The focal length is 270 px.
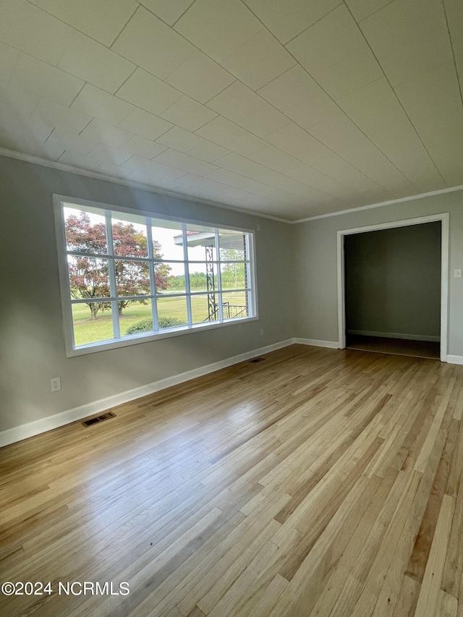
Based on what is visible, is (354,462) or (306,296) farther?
(306,296)

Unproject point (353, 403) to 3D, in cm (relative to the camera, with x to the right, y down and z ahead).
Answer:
(130, 102, 291)

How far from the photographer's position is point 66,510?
167 centimetres

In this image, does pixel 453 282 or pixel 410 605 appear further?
pixel 453 282

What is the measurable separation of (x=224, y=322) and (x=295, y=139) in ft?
8.95

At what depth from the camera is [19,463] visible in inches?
85.4

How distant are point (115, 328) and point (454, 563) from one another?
10.7ft

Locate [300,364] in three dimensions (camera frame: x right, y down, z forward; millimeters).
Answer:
(1121, 904, 4426)

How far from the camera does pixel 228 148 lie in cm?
250

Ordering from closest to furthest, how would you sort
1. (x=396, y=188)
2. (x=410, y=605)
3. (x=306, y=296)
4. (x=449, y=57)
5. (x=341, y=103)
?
(x=410, y=605) < (x=449, y=57) < (x=341, y=103) < (x=396, y=188) < (x=306, y=296)

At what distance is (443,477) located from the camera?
1809 millimetres

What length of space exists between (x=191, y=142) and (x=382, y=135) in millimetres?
1664

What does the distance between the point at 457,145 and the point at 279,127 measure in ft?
6.05

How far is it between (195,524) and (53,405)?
1.99 metres

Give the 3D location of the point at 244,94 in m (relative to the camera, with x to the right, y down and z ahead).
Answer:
(0.09, -1.40, 1.78)

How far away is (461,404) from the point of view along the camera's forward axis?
2.79 m

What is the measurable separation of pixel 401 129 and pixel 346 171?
2.86ft

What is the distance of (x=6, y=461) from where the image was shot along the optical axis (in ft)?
7.21

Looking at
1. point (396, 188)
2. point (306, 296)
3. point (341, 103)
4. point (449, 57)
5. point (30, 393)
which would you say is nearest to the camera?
point (449, 57)

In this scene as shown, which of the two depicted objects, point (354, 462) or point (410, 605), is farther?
point (354, 462)

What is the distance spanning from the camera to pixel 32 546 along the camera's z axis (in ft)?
4.72

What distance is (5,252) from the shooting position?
2.43 meters

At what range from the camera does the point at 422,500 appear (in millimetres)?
1626
